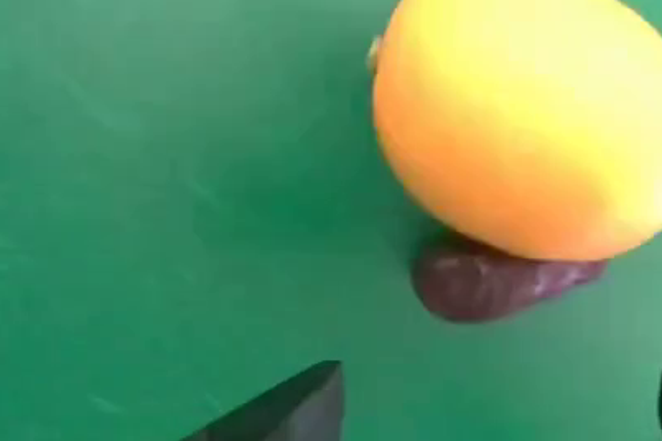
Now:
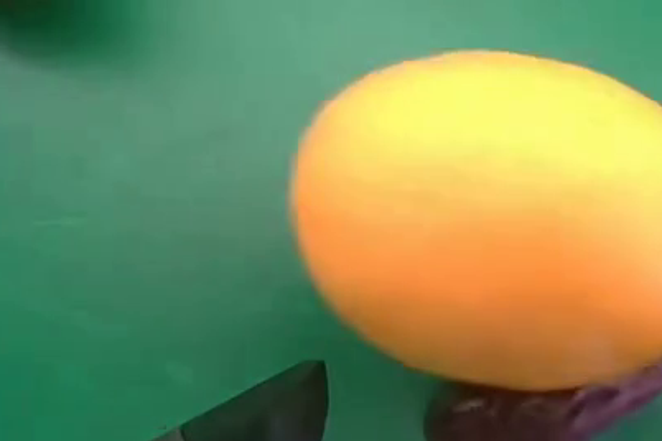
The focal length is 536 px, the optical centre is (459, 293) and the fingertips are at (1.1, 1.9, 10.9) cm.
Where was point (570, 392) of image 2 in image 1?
[535, 263]
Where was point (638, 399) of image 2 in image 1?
[579, 280]
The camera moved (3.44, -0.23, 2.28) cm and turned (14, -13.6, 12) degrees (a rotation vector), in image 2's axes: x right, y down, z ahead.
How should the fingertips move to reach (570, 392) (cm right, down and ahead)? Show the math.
Same point in image 1: (535, 263)
Lens distortion: small
Corrected for the turn = (535, 263) rotated by (-14, 13.6, -12) degrees = (679, 366)
Disparity in x = 679 - 570 = 109 px
Pixels from centre = 679 - 459 = 220 px
Depth = (focal length * move right - pixels from centre * move ahead) / disparity = (536 * 3.44 - 220 * 2.28) / 109 = (1843.84 - 501.6) / 109 = 1342.24 / 109 = 12.3 cm
Right of the camera = (x - centre x) * depth / focal length = (570 - 459) * 12.3 / 536 = 2.5 cm
Down from the camera = (y - centre y) * depth / focal length = (392 - 293) * 12.3 / 536 = 2.3 cm
From the fingertips = (right, down, depth) - fingertips = (2.5, 2.3, 12.3) - (1.1, 1.9, 10.9) = (1.4, 0.4, 1.4) cm
Between the fingers? maybe
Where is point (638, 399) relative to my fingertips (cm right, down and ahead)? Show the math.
Same point in image 1: (579, 280)
Lens distortion: small
Corrected for the turn = (579, 280) rotated by (-14, 13.6, -12) degrees = (735, 375)
Disparity in x = 735 - 638 = 97 px
Pixels from centre = 735 - 459 = 276 px
Depth = (focal length * move right - pixels from centre * move ahead) / disparity = (536 * 3.44 - 276 * 2.28) / 97 = (1843.84 - 629.28) / 97 = 1214.56 / 97 = 12.5 cm
Right of the camera = (x - centre x) * depth / focal length = (638 - 459) * 12.5 / 536 = 4.2 cm
Down from the camera = (y - centre y) * depth / focal length = (399 - 293) * 12.5 / 536 = 2.5 cm
From the fingertips = (right, down, depth) - fingertips = (4.2, 2.5, 12.5) - (1.1, 1.9, 10.9) = (3.1, 0.6, 1.6) cm
Between the fingers? maybe
